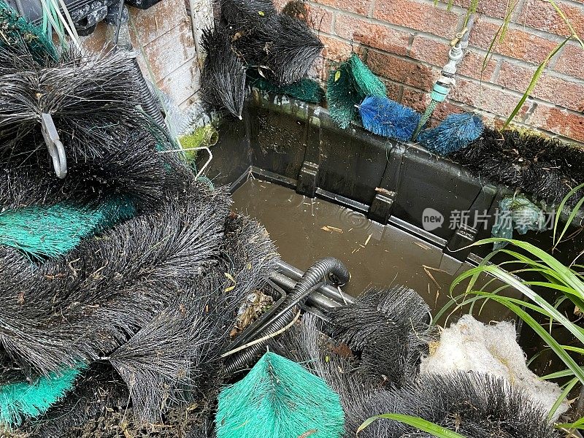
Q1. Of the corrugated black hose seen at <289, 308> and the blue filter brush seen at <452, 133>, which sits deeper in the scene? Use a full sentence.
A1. Comparing the blue filter brush seen at <452, 133> and the corrugated black hose seen at <289, 308>, the more distant object is the blue filter brush.

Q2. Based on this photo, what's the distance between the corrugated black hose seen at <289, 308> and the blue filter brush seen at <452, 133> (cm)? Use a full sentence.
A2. The corrugated black hose seen at <289, 308> and the blue filter brush seen at <452, 133> sit about 58.2 cm from each other.

